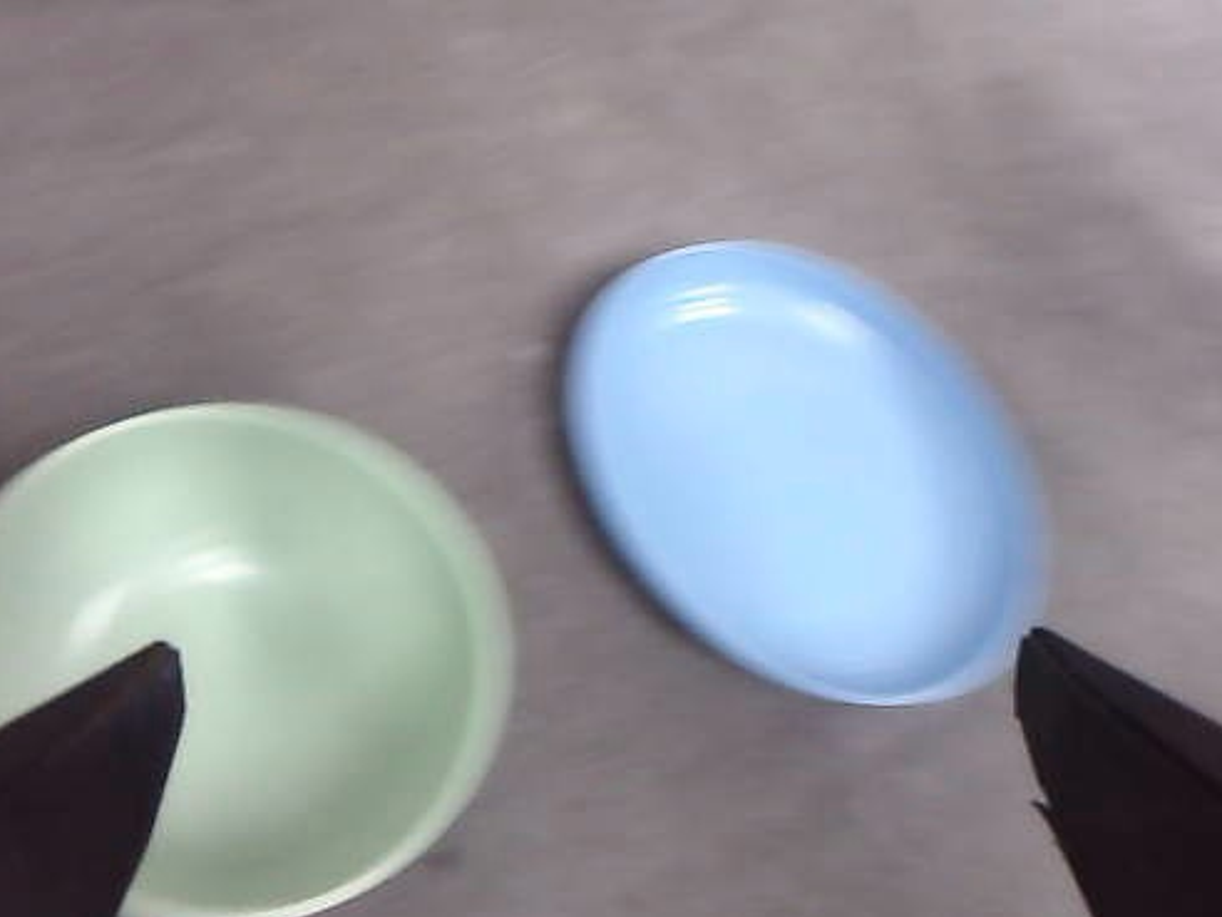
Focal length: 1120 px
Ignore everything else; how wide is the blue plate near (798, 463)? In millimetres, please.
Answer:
209 mm.
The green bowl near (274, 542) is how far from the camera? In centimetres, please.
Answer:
35.1 cm.
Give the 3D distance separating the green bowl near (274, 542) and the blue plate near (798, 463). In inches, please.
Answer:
8.4 in.
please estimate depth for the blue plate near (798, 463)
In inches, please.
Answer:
18.2 in.
